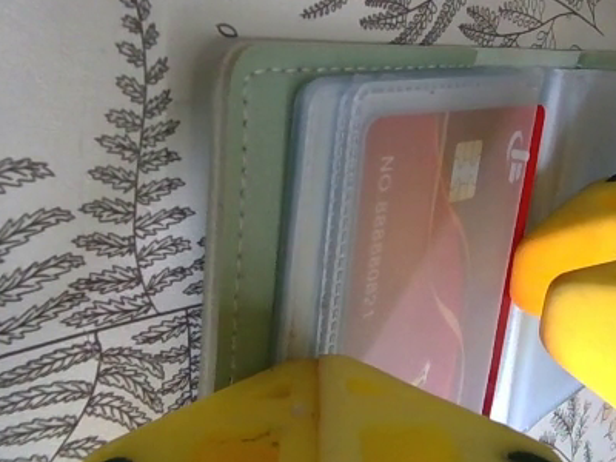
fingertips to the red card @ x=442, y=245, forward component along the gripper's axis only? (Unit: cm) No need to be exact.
2
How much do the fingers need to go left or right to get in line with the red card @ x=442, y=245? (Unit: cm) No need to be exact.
right by 2
